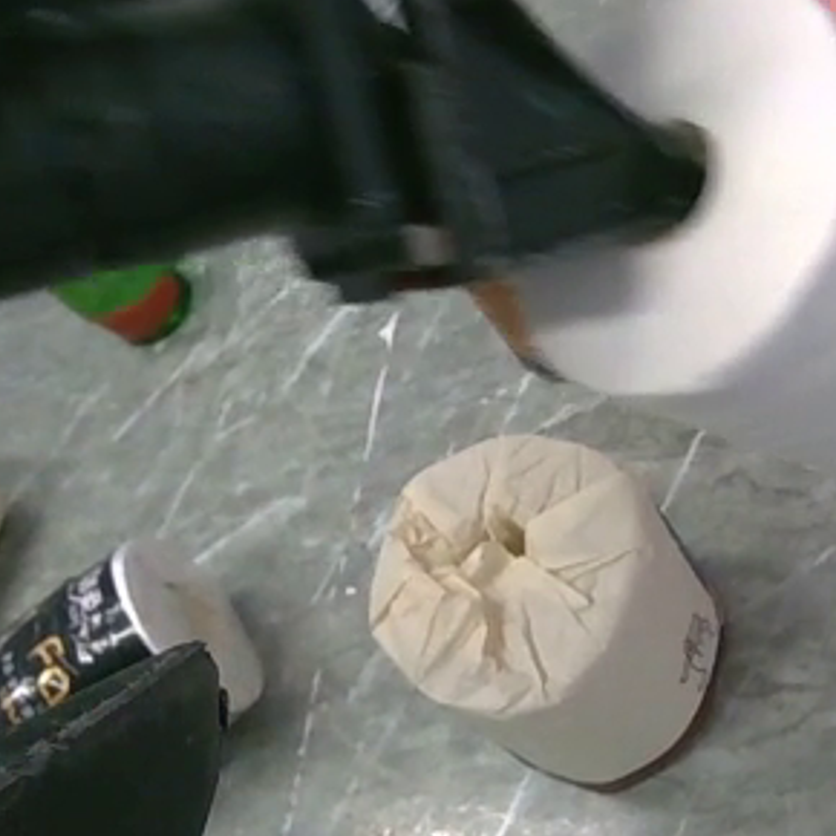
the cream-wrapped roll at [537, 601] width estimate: 14.5 cm
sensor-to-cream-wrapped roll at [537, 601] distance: 39.8 cm
